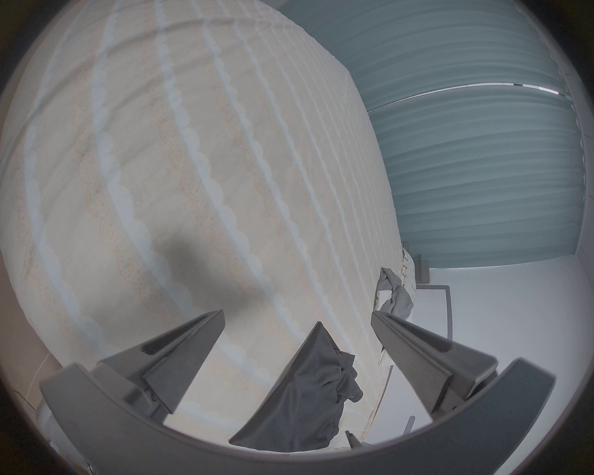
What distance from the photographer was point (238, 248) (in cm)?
16.0

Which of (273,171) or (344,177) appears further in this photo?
(344,177)

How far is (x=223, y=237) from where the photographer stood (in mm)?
148

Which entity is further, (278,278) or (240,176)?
(278,278)

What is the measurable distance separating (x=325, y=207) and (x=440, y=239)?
1.702 metres

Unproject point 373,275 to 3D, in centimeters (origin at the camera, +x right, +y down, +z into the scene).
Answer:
(26.8, 13.0, 51.1)

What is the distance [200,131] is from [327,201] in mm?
235

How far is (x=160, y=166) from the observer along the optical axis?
10.2cm

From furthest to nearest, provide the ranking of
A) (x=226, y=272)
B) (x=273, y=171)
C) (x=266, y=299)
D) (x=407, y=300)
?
1. (x=407, y=300)
2. (x=273, y=171)
3. (x=266, y=299)
4. (x=226, y=272)

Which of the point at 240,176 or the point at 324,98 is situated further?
the point at 324,98

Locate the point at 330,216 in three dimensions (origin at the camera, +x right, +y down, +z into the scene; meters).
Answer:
(0.068, -0.041, 0.305)

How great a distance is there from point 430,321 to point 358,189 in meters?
1.346

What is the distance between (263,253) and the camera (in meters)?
0.183

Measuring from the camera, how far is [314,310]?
249 millimetres

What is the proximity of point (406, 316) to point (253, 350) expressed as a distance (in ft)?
2.045

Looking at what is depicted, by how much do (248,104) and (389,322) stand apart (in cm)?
27.1

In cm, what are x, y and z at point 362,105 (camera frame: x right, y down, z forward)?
(43.8, -87.1, 81.5)

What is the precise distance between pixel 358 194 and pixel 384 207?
43.4 centimetres

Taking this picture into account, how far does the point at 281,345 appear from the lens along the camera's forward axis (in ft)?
0.621

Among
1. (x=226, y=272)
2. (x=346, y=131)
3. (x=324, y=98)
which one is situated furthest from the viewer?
(x=346, y=131)

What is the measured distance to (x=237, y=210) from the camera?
6.35 inches

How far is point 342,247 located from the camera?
13.22 inches

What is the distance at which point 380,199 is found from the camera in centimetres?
70.9
